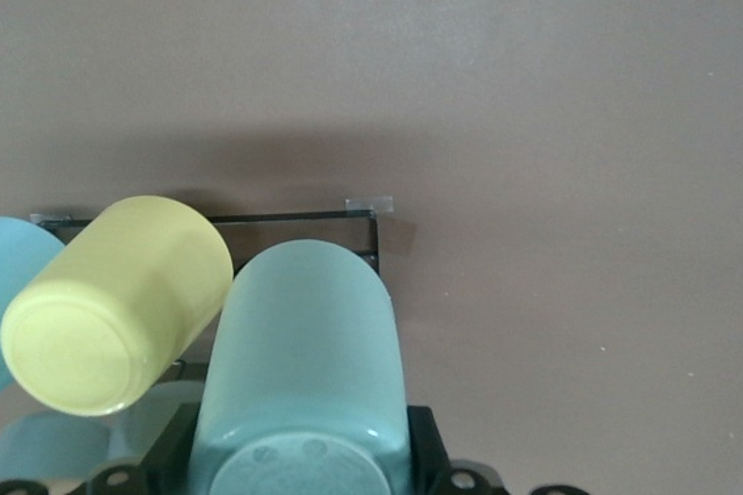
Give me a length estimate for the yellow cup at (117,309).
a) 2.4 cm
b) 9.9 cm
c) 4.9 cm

b)

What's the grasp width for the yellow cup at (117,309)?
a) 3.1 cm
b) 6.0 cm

b)

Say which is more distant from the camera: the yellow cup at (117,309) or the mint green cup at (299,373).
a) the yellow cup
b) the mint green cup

a)

